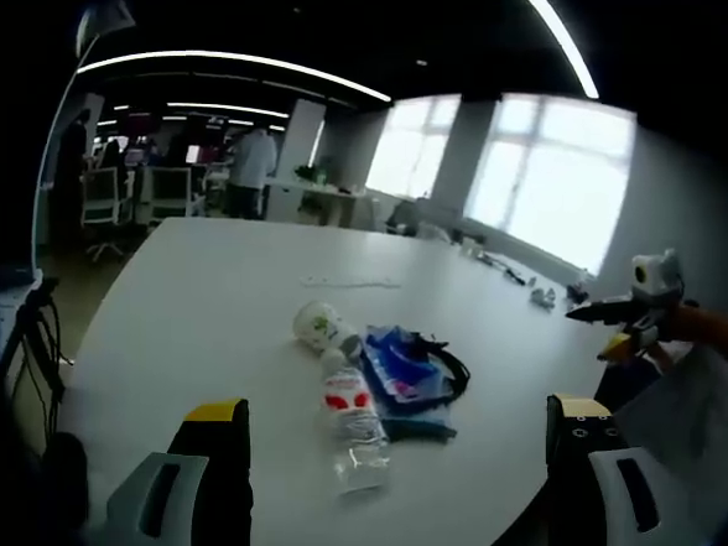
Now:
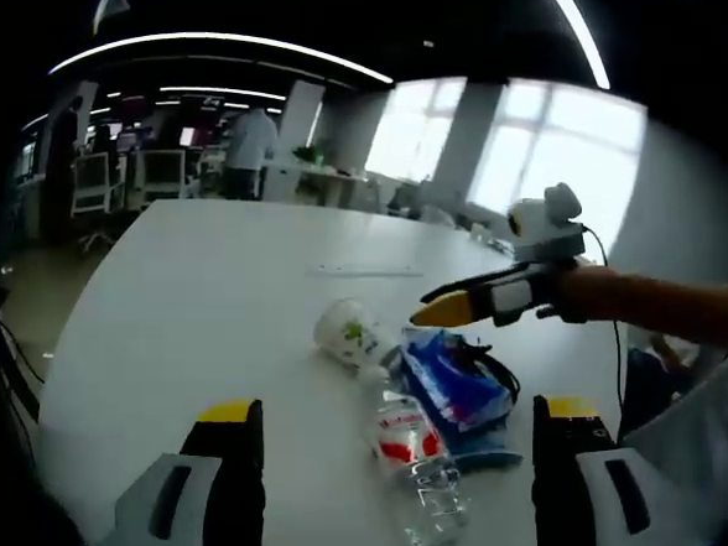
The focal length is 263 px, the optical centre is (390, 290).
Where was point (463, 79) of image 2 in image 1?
[458, 97]
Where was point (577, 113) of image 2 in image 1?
[568, 125]
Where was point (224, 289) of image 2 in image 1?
[227, 294]
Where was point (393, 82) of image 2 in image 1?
[391, 100]
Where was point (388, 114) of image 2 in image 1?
[386, 132]
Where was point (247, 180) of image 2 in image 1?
[250, 197]
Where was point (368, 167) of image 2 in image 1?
[368, 185]
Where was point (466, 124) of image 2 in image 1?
[461, 141]
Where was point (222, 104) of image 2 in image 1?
[226, 122]
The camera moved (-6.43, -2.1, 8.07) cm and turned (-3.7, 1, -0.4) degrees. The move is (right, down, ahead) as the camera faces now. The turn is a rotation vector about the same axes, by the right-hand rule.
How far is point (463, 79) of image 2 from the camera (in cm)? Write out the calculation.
Match in image 1: (458, 97)
Lens distortion: too large to triangulate
Depth by eye ≈ 263.7 cm
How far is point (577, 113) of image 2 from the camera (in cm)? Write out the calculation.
Match in image 1: (568, 125)
Lens distortion: too large to triangulate
Depth by eye ≈ 166.7 cm
